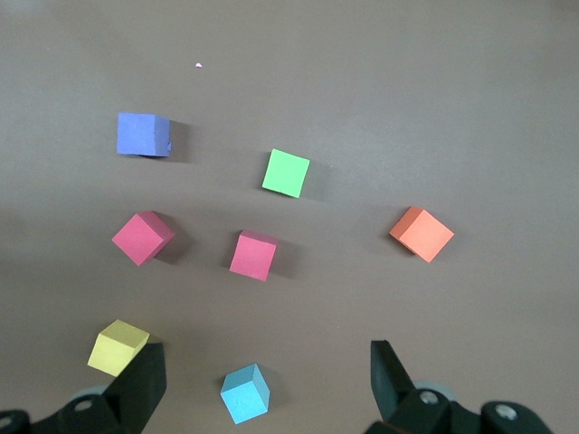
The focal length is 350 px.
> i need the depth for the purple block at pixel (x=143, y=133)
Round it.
52 centimeters
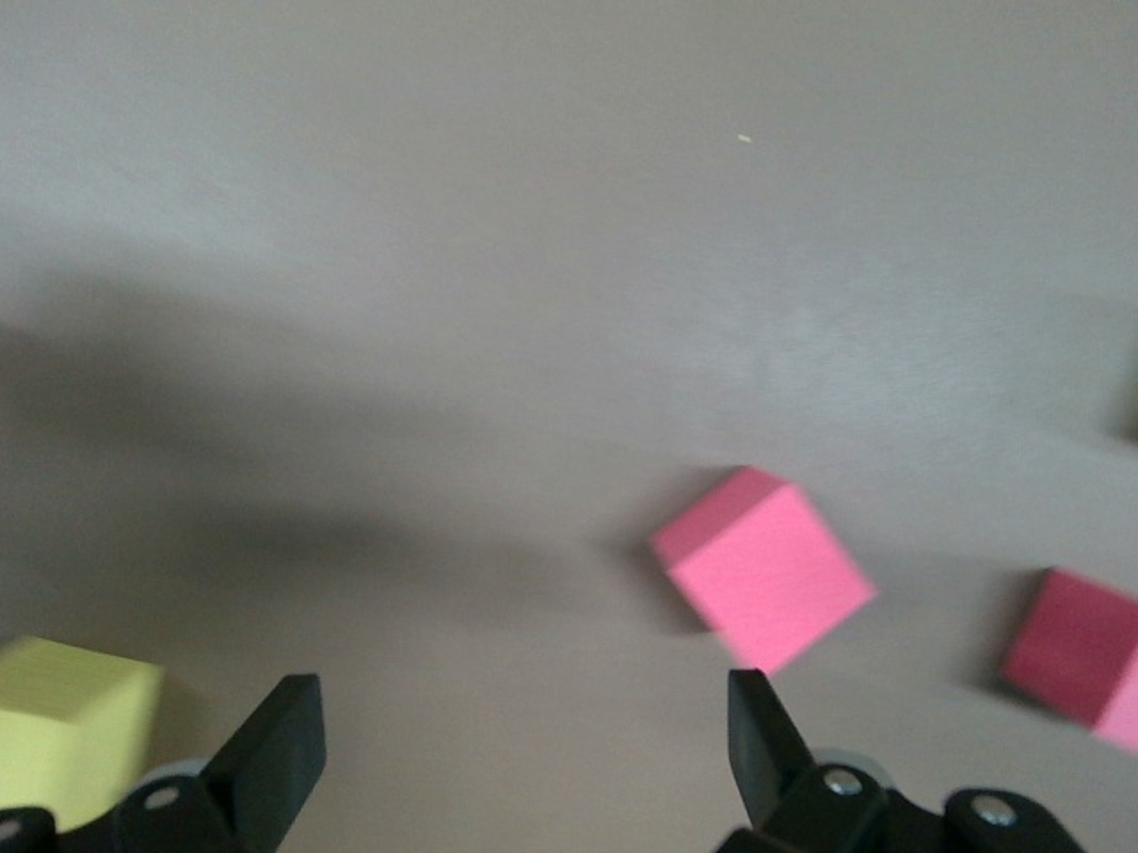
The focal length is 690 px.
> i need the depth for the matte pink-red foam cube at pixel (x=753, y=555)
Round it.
28 centimeters
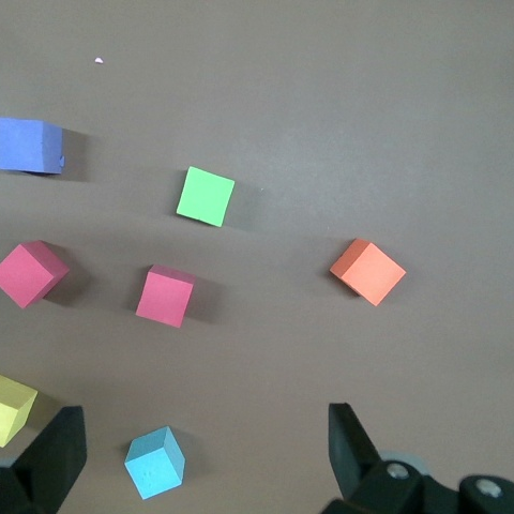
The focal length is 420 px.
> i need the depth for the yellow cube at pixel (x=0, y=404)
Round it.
54 centimeters
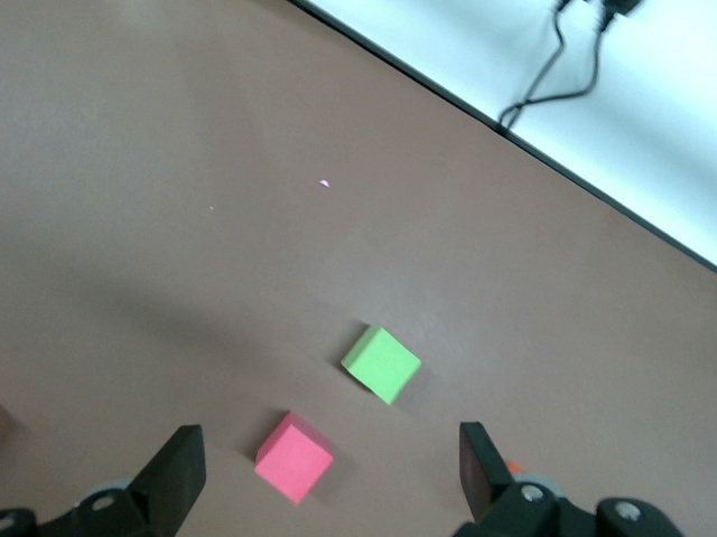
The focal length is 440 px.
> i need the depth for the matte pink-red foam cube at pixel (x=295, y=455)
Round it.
45 centimeters
